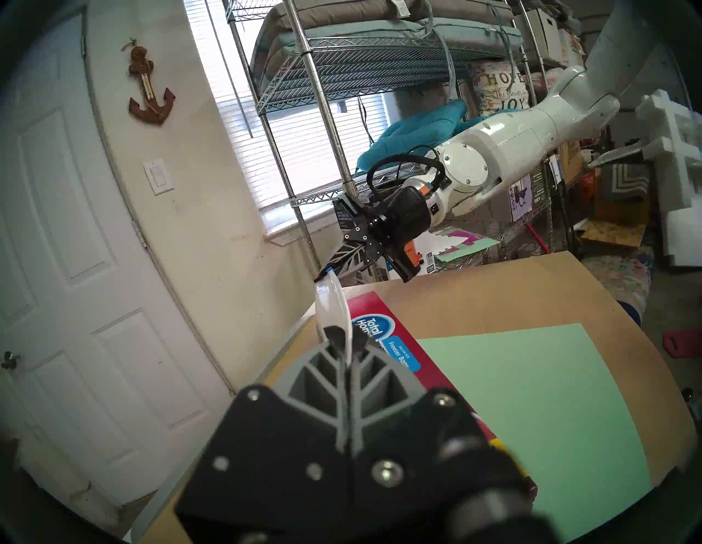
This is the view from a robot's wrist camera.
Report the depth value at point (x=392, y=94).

51.7 in.

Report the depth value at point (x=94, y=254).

30.7 in.

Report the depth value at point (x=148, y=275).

34.7 in.

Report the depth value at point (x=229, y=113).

38.3 in.

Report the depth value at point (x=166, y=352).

37.2 in.

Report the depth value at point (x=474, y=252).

36.1 in.

